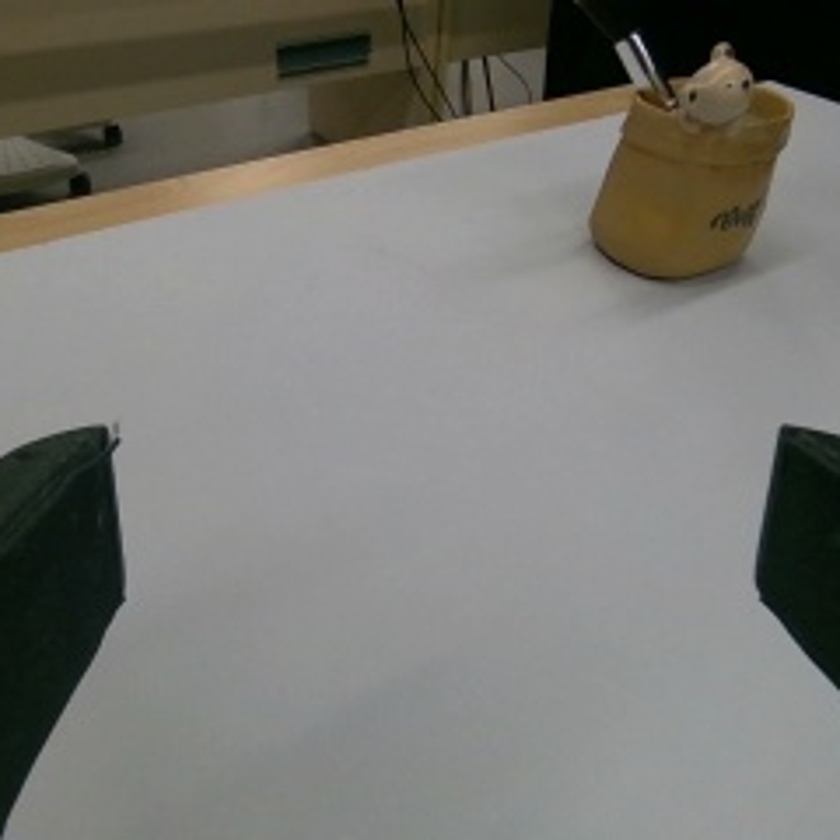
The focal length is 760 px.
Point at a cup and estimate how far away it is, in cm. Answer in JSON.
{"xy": [684, 197], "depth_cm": 35.5}
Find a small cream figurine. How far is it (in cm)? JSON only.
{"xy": [719, 89], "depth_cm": 31.7}
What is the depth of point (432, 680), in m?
0.212
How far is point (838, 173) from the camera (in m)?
0.492
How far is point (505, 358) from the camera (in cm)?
33.1
